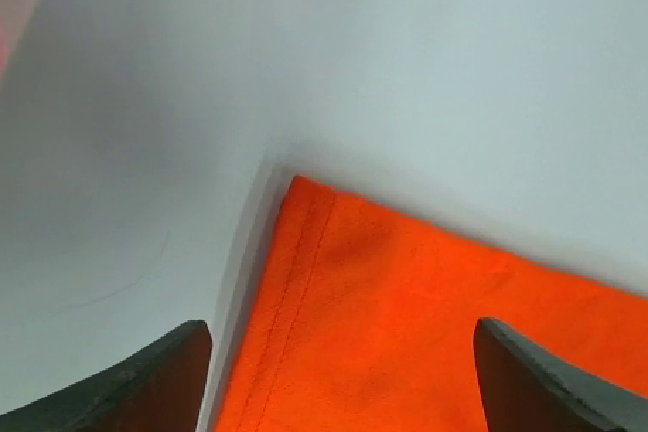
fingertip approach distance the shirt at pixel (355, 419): 0.9 centimetres
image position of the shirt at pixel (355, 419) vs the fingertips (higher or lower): Lower
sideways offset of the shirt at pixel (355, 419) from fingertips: Right 0.6 centimetres
